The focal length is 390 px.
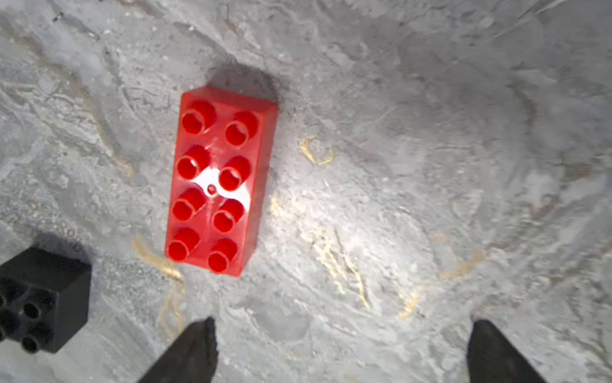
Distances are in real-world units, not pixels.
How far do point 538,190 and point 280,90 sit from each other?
110 mm

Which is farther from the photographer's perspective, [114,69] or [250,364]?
[250,364]

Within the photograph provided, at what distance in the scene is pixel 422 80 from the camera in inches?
5.53

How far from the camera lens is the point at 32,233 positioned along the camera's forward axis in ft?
0.63

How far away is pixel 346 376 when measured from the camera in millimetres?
191

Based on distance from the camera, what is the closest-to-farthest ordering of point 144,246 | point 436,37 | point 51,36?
point 436,37 → point 51,36 → point 144,246

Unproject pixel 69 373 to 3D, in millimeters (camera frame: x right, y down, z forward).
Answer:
(-113, 80, 216)

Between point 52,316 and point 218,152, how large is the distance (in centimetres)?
10.4

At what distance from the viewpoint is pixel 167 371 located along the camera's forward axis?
0.08m

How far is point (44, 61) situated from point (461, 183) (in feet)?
0.58

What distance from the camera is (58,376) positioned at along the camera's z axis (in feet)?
0.71

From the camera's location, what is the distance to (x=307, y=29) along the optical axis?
0.14 metres

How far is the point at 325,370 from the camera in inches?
7.54

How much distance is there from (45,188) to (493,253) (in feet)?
0.64

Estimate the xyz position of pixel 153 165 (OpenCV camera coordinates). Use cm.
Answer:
(-6.3, -1.2, 17.1)

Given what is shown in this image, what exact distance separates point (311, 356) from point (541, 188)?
0.401 ft

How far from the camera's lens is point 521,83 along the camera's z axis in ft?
0.44

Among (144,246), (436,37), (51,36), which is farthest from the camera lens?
(144,246)

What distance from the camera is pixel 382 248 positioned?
0.17m

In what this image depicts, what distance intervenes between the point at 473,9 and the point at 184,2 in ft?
0.36

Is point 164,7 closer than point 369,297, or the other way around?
point 164,7

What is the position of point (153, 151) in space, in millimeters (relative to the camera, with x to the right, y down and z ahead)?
(-63, -17, 169)

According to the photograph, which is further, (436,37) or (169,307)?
(169,307)
